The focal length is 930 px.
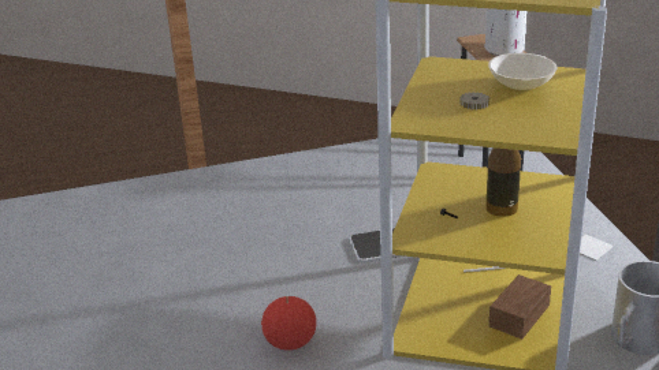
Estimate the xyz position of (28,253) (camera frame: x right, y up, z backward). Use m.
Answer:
(-0.480, -0.109, -1.535)

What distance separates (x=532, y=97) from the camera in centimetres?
116.3

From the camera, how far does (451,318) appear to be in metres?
1.320

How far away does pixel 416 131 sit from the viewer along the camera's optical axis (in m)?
1.094

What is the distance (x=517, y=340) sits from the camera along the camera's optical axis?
4.168ft

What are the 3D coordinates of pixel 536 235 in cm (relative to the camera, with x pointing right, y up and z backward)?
(27.0, -6.6, -119.3)

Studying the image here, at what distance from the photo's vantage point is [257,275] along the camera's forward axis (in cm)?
145.1

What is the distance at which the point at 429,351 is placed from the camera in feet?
4.139

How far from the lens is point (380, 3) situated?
1012 mm

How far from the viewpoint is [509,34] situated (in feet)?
5.024

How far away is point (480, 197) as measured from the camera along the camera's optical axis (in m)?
1.282
